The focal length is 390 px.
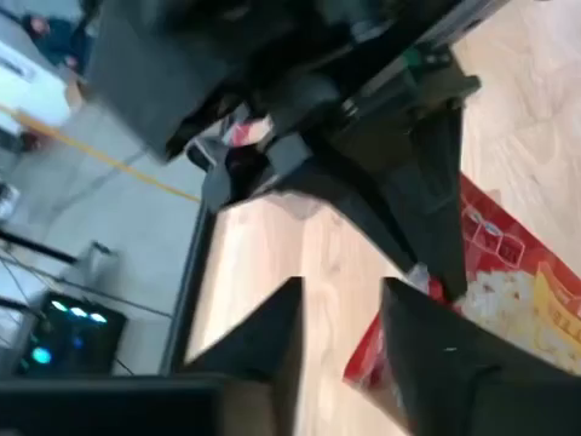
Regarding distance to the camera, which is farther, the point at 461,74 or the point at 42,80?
the point at 42,80

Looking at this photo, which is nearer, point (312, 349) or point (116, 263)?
point (312, 349)

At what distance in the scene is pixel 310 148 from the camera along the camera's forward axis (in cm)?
14.2

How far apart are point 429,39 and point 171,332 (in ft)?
1.37

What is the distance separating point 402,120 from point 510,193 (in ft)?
0.63

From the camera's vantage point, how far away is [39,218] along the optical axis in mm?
5219

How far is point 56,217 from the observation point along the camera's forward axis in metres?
4.69

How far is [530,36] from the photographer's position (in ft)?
1.06

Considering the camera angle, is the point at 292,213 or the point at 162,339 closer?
the point at 292,213

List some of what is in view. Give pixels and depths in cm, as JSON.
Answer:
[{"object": "bag", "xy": [544, 302], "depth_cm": 14.4}]

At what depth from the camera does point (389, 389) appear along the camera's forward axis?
11.9 cm

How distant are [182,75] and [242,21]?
0.069ft

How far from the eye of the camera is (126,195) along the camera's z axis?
3.51 meters

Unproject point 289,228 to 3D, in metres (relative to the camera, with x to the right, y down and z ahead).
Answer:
(0.000, 0.011, 0.420)

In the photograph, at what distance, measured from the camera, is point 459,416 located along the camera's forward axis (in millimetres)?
63

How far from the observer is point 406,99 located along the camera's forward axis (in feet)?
0.38

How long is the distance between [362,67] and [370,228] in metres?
0.06

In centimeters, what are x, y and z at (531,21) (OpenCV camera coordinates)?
(20.8, -16.9, 32.8)
